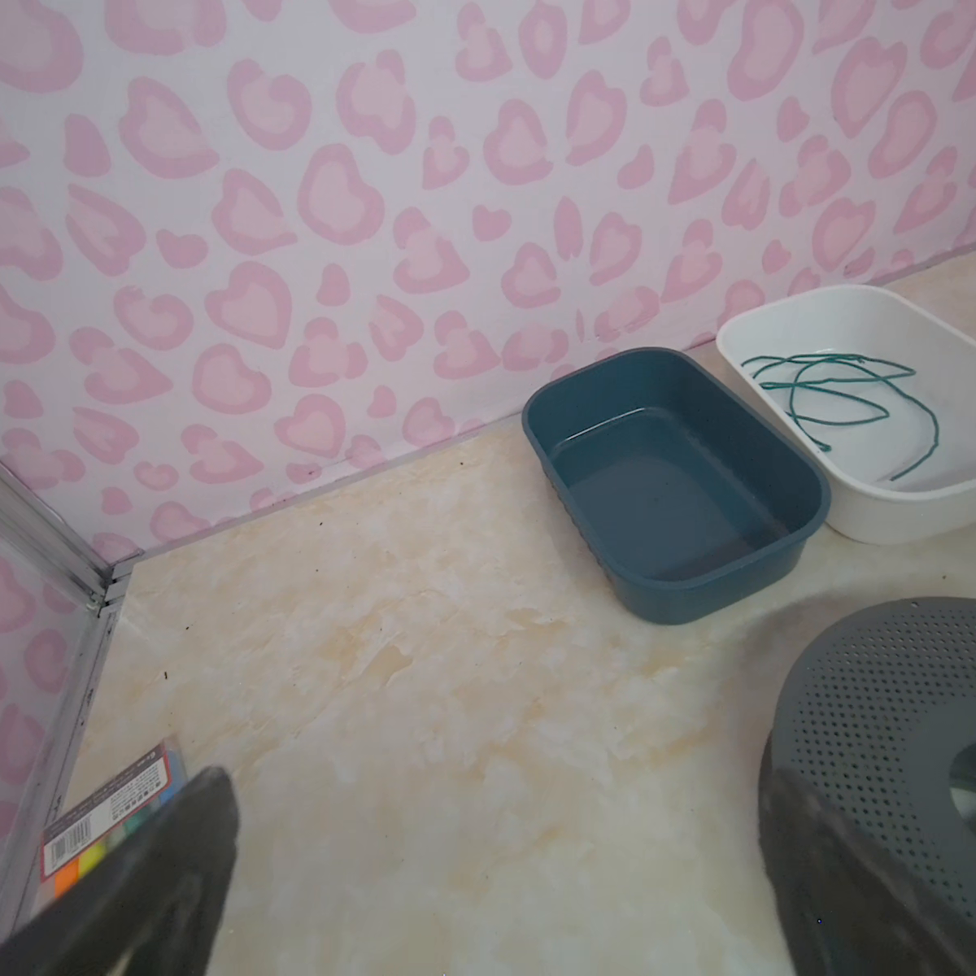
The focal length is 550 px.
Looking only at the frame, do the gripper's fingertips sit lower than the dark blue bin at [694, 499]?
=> yes
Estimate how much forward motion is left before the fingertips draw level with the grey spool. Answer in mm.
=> 134
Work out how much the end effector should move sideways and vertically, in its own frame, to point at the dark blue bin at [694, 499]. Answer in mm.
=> right: 177; down: 129
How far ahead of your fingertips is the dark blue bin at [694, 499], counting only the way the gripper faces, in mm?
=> 348
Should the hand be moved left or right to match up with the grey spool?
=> right
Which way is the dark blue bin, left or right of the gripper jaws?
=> right
